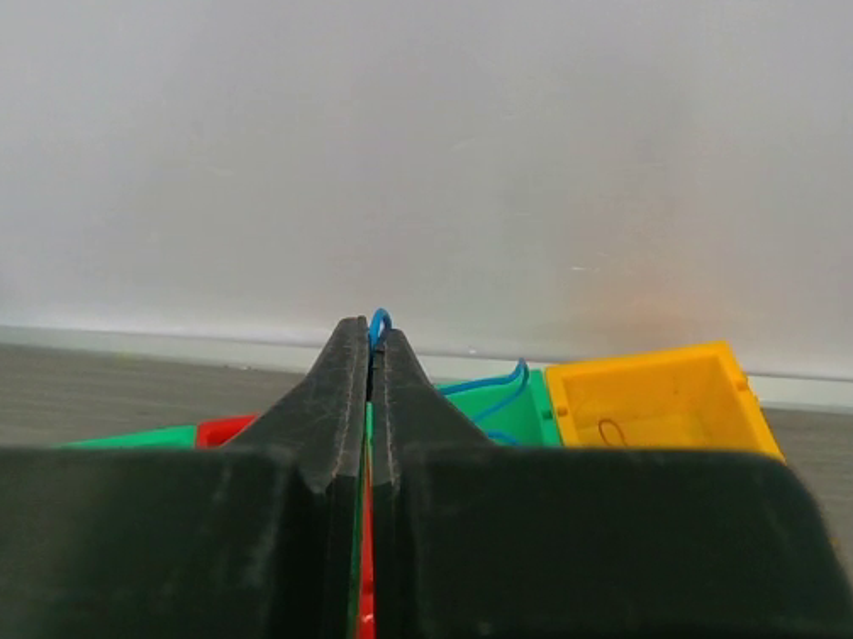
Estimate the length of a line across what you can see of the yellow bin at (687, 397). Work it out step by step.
Actual span ≈ 12.7 cm
Edges: (549, 388), (757, 401)
Span in the image = √((757 - 549)² + (401 - 388)²) = 208 px
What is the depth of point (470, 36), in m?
0.342
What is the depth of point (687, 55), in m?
0.326
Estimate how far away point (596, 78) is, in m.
0.346
